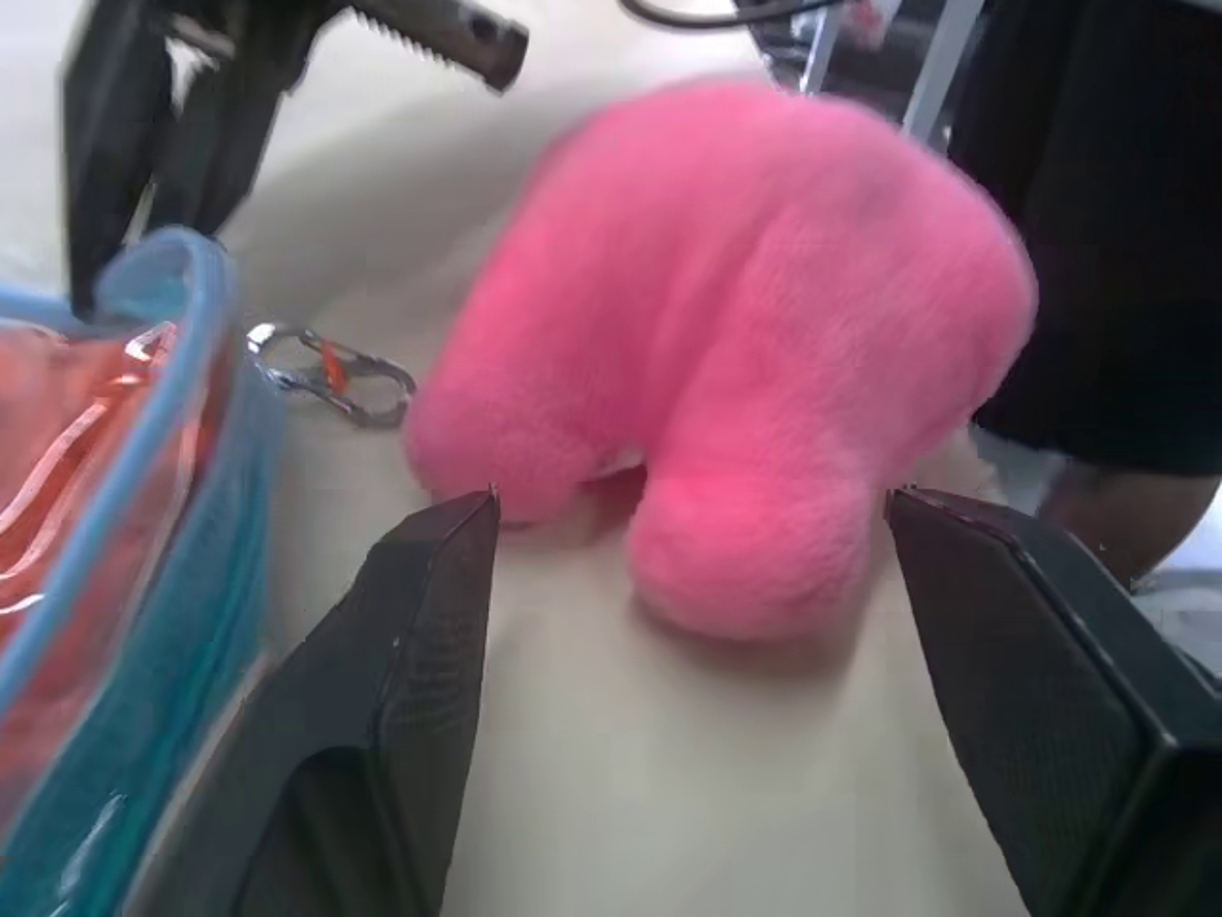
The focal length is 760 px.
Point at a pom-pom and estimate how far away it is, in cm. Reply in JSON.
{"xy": [745, 365], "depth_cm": 10.9}
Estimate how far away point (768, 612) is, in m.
0.106
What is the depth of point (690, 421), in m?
0.115
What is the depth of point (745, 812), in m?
0.110
